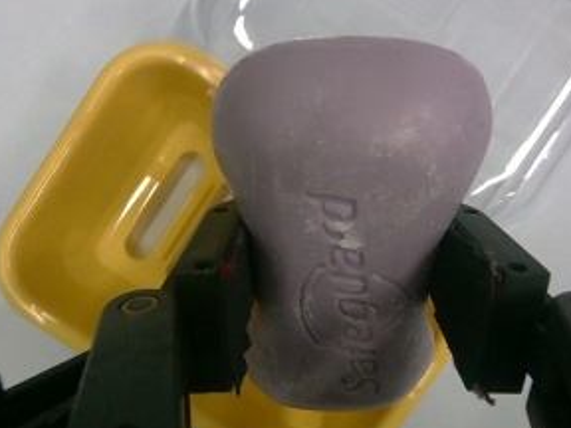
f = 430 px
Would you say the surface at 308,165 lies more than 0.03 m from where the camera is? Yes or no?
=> Yes
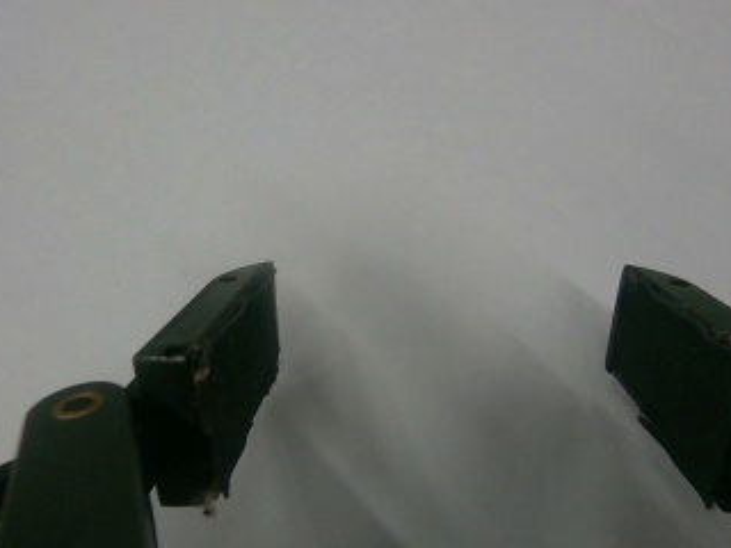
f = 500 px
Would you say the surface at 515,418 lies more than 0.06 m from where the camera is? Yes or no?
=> Yes
